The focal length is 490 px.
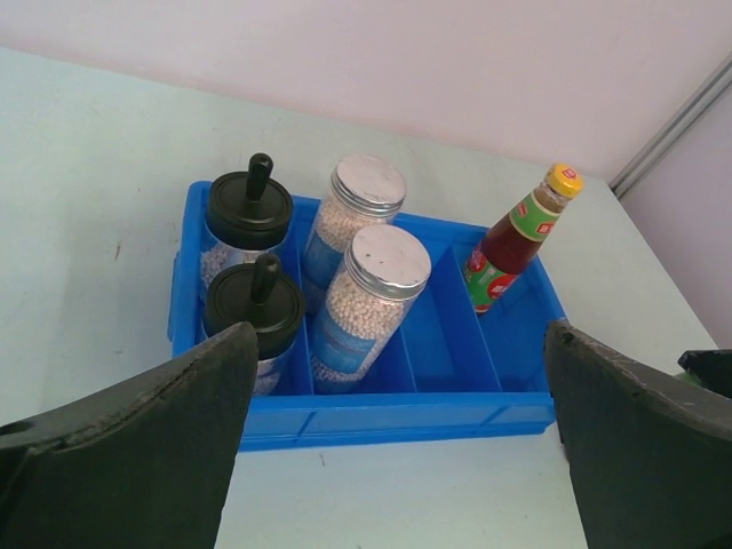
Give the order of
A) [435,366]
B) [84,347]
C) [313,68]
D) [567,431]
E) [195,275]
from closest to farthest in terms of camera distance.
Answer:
1. [567,431]
2. [195,275]
3. [84,347]
4. [435,366]
5. [313,68]

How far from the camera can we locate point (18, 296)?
386mm

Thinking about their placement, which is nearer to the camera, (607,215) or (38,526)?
(38,526)

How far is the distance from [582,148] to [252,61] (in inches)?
22.11

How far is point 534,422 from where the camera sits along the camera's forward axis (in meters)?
0.445

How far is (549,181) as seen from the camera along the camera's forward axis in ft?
1.353

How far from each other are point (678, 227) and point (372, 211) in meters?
0.705

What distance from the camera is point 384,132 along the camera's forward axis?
716mm

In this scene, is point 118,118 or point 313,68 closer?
point 118,118

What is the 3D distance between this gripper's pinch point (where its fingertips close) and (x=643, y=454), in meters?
0.076

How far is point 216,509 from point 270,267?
184mm

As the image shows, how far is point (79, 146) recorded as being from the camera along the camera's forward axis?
497 millimetres

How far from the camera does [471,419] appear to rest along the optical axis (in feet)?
1.325

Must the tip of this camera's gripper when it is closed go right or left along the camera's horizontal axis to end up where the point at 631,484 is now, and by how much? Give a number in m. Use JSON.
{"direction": "right", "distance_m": 0.040}

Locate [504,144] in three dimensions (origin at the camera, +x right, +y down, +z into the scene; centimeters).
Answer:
(22.8, -21.2, 78.8)

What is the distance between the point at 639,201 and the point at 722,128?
0.180 metres

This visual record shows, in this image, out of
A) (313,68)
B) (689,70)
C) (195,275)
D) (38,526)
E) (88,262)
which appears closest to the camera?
(38,526)

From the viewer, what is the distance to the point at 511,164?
2.620 ft

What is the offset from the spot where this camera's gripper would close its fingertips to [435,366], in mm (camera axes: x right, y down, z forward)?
(57, 71, 325)

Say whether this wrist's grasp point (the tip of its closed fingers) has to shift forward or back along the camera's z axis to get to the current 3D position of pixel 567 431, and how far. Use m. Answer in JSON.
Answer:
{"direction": "back", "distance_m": 0.025}

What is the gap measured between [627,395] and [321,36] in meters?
0.603

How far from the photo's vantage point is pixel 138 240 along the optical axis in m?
0.454

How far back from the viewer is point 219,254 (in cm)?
37.7

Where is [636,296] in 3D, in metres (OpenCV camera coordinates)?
(0.397, 0.033, 0.689)

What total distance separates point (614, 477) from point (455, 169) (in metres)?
0.659

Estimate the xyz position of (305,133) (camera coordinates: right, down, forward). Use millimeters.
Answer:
(-76, -182, 643)

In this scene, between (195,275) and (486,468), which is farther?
(486,468)
